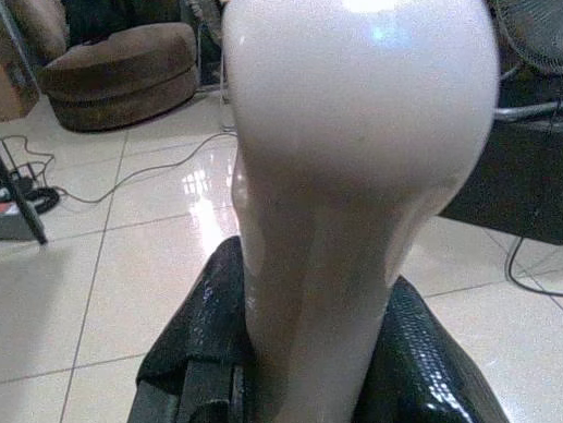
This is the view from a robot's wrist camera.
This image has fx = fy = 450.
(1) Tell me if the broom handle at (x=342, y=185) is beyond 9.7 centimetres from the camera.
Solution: nope
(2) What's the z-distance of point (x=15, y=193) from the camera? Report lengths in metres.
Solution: About 1.175 metres.
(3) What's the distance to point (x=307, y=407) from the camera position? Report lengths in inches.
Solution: I'd say 2.7 inches.
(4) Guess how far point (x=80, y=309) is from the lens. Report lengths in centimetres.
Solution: Roughly 104.9 centimetres.
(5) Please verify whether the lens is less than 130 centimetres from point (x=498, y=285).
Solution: yep
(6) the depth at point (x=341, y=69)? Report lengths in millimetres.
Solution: Looks like 57 millimetres.
